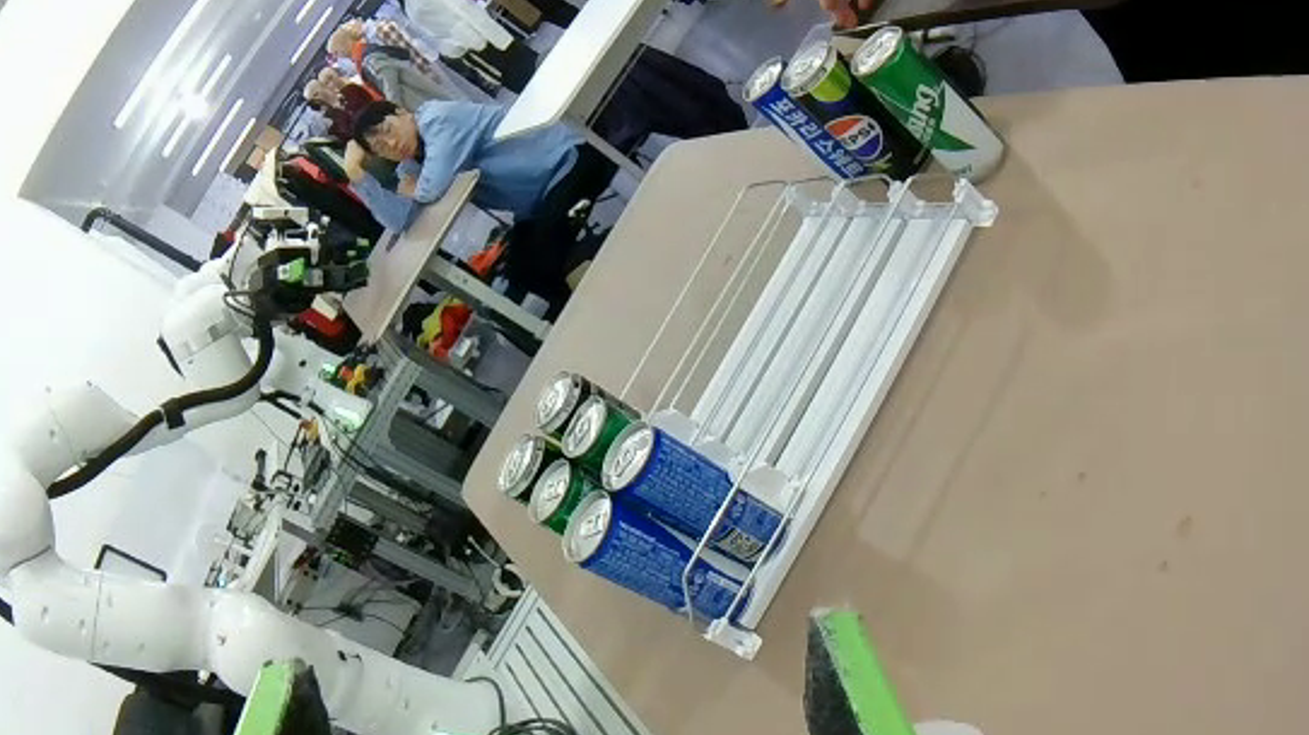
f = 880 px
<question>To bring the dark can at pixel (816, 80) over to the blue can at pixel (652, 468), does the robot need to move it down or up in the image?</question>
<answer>down</answer>
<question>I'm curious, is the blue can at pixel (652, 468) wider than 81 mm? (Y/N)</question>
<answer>N.</answer>
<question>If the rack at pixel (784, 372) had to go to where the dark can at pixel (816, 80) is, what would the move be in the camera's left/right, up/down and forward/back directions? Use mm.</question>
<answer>20 to the right, 232 up, 68 back</answer>
